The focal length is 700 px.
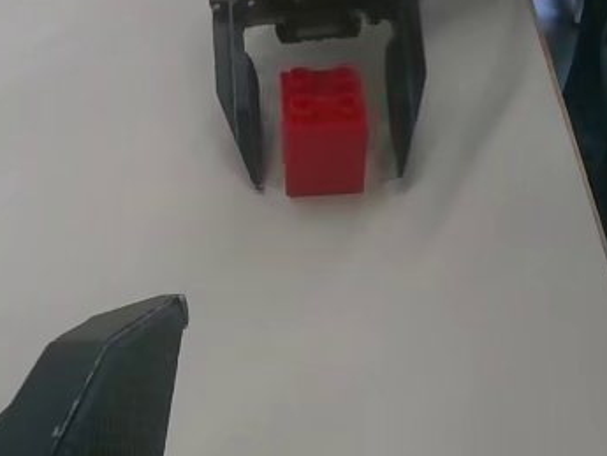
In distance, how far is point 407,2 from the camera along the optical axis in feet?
0.947

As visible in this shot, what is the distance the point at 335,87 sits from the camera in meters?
0.283

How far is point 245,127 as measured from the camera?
0.297m

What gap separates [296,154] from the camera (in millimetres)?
283

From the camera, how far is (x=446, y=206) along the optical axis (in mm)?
291

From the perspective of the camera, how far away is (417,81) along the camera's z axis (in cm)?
29.1

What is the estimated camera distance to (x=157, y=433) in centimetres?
8.9

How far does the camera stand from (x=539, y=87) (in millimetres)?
337

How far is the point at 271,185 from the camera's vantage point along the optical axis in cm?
30.3
